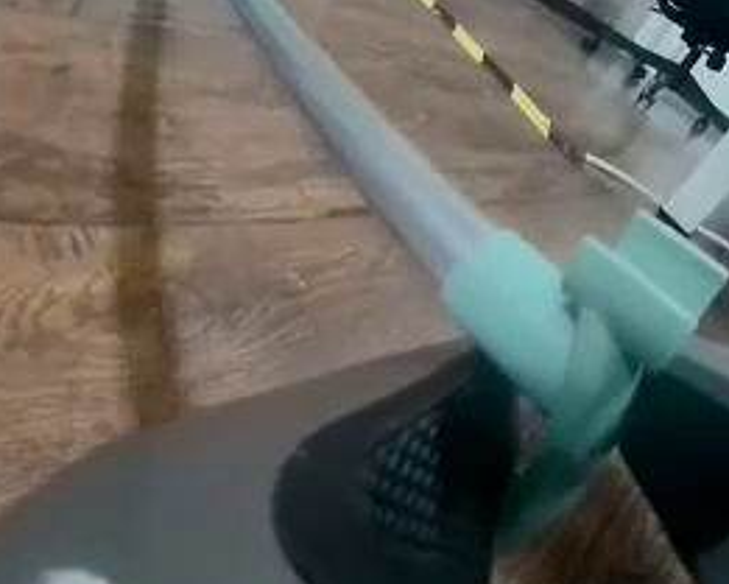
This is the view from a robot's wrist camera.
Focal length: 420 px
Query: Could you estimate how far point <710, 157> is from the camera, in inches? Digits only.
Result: 14.0
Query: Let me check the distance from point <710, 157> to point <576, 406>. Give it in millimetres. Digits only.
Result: 473
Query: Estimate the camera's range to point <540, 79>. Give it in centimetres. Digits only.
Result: 60.1
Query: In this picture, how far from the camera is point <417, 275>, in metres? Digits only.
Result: 0.241
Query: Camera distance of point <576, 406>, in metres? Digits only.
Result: 0.079
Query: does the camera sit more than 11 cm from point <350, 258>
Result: yes
